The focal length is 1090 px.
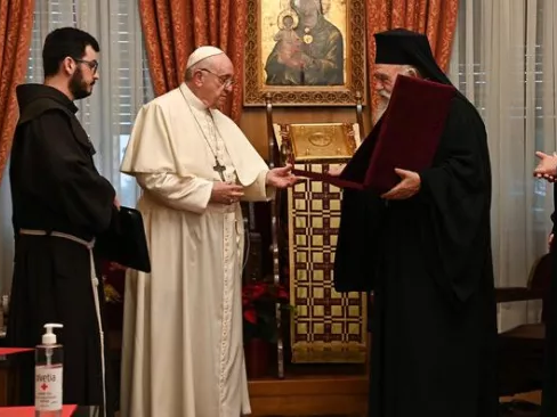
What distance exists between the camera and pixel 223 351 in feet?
18.6

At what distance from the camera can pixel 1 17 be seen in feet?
22.2

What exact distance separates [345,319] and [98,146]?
1.97 meters

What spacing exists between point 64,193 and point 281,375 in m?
2.18

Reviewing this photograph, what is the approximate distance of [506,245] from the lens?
23.9 ft

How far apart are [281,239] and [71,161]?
7.08 ft

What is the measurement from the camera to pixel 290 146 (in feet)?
21.7

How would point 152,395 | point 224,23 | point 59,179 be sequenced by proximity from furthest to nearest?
point 224,23 > point 152,395 > point 59,179

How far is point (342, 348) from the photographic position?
6.47 meters

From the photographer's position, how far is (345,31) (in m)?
7.26

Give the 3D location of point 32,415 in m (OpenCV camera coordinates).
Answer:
(-0.70, 0.59, 3.14)

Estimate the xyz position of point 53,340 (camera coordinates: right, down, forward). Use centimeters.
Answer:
(-66, 39, 320)

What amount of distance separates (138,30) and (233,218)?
1.94m

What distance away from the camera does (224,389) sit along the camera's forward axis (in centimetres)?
565

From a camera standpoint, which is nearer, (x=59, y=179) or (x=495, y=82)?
(x=59, y=179)

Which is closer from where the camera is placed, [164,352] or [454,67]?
[164,352]

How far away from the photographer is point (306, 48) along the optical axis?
7.23 meters

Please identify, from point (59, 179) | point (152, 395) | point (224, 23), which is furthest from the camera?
point (224, 23)

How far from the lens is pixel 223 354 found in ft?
18.6

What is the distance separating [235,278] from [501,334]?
1.68 meters

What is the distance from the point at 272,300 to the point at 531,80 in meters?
2.38

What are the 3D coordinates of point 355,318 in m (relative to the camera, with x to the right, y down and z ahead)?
(0.46, 0.66, 6.48)

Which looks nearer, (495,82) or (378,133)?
(378,133)
